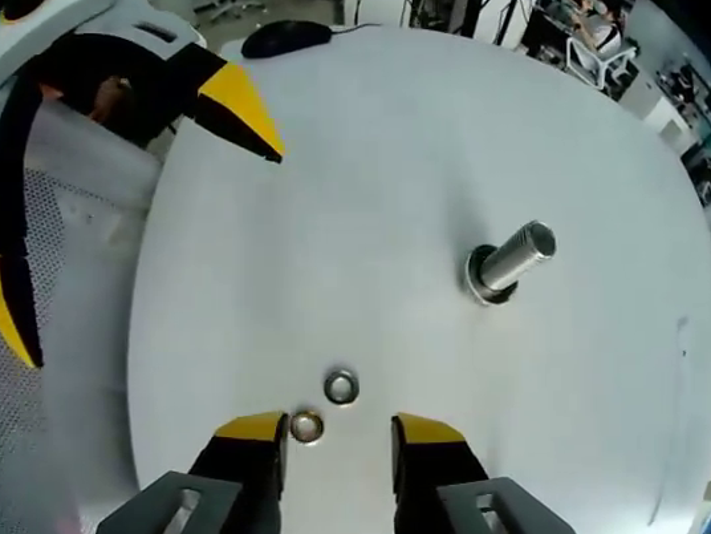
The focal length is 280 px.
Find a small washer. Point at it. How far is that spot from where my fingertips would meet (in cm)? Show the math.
Where the fingertips would meet: pixel (336, 422), depth ≈ 12.5 cm
Small washer: pixel (341, 381), depth ≈ 14.7 cm
Ahead = object depth - fingertip depth = 14.7 - 12.5 = 2.2 cm
Right of the fingertips ≈ 0.3 cm
Down from the fingertips ≈ -1.5 cm
Distance = √(ahead² + right² + down²) = √(2.2² + 0.3² + (-1.5)²) = 2.7 cm
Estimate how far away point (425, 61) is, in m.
0.218
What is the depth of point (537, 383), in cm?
13.6
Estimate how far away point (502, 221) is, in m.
0.165
